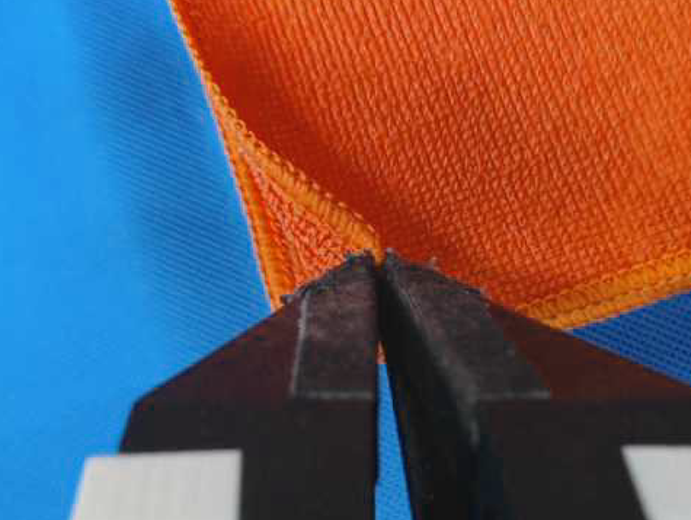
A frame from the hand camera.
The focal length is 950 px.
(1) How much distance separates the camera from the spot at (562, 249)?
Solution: 18.1 cm
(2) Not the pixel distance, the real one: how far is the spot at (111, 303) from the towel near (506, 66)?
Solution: 9.7 cm
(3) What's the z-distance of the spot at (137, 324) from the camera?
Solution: 20.4 cm
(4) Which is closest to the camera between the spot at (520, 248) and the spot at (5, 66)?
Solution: the spot at (520, 248)
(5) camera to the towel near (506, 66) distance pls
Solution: 18.6 cm
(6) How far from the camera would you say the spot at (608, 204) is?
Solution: 18.1 cm
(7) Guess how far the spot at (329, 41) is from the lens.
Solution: 18.9 cm
